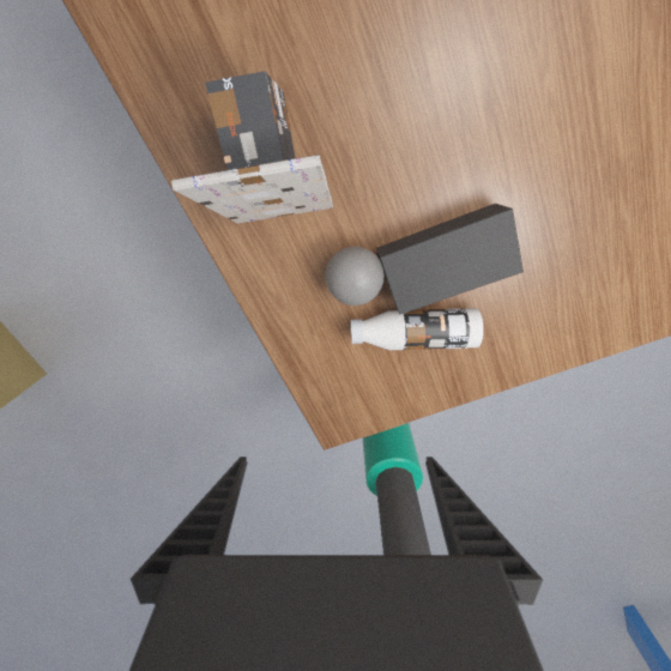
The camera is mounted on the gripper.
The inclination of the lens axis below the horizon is 64 deg.
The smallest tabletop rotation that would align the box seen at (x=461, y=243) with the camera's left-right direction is 21 deg.
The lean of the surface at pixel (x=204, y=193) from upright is 18 deg.
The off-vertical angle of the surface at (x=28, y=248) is 90 deg.
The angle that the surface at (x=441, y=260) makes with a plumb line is 90 deg.
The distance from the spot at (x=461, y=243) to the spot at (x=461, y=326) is 9.8 cm.
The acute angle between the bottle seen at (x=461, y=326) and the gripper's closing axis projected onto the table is 2 deg.
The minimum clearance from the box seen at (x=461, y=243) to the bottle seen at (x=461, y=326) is 0.6 cm.
